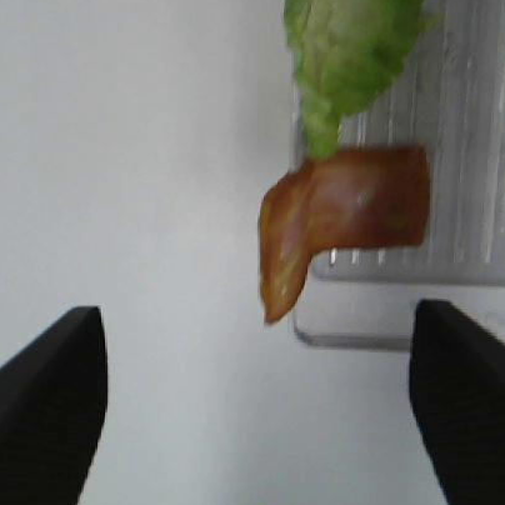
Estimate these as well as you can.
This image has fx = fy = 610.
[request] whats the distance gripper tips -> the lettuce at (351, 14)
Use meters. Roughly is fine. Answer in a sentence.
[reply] Right now, the lettuce at (351, 14) is 0.16 m from the gripper tips.
